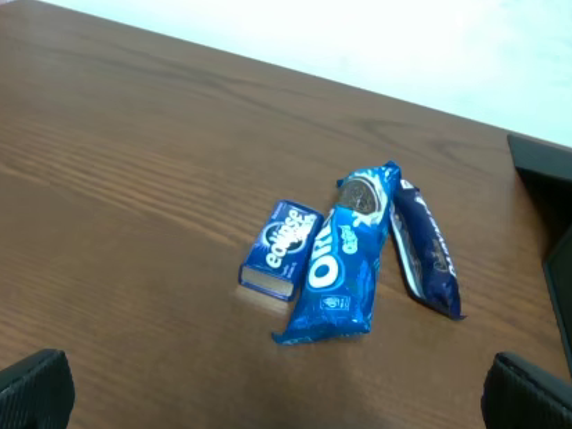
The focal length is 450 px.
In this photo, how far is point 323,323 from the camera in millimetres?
262

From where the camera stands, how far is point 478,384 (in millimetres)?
281

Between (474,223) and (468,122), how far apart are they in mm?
216

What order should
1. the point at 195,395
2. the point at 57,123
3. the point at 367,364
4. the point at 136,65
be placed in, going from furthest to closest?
the point at 136,65 > the point at 57,123 > the point at 367,364 > the point at 195,395

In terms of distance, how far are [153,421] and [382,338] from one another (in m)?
0.150

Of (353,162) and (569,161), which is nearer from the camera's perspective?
(353,162)

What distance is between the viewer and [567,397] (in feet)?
0.239

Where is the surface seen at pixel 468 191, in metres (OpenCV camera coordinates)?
(0.182, -0.023, 0.451)

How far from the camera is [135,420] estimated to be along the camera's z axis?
0.745ft

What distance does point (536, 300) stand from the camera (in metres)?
0.349

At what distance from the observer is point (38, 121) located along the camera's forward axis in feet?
1.346

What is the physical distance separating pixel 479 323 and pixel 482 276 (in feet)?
0.167

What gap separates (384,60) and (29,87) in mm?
430

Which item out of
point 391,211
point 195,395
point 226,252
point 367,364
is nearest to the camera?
point 195,395

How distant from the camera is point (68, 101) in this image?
1.459 feet

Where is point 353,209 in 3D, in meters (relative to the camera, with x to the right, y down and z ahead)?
(0.049, -0.004, 0.330)

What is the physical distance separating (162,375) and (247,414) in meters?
0.051

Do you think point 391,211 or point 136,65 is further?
point 136,65

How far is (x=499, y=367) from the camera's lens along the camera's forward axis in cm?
9.1

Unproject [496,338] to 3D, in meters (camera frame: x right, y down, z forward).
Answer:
(0.145, 0.086, 0.313)

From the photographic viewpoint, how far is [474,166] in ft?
1.619

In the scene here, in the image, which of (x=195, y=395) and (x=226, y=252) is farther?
(x=226, y=252)

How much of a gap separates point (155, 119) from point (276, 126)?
0.408ft
